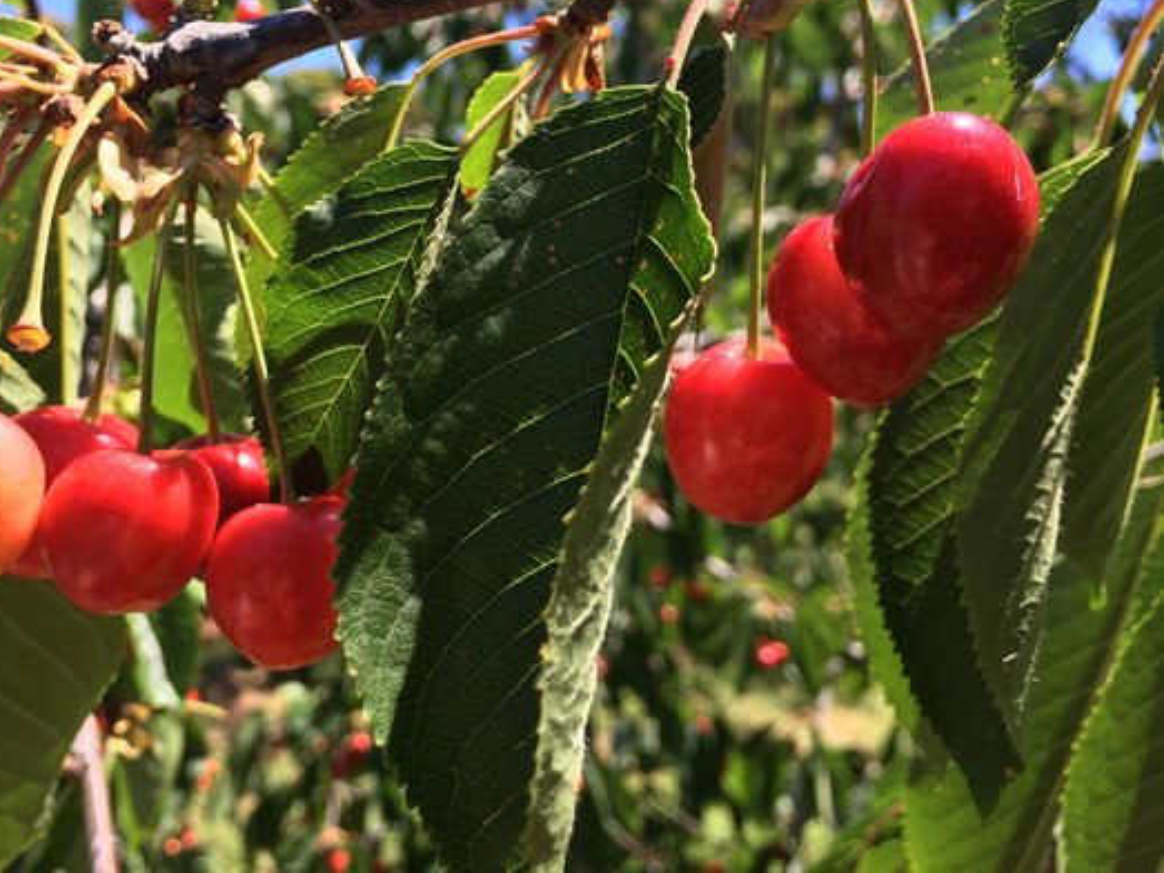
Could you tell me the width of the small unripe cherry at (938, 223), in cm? 2.0 cm.
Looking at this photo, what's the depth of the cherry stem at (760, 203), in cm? 25.3 cm.
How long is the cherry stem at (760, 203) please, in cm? 3.8 cm.
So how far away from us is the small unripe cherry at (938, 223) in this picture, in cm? 22.3 cm.
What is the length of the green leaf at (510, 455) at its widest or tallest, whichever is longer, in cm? 8.0 cm.
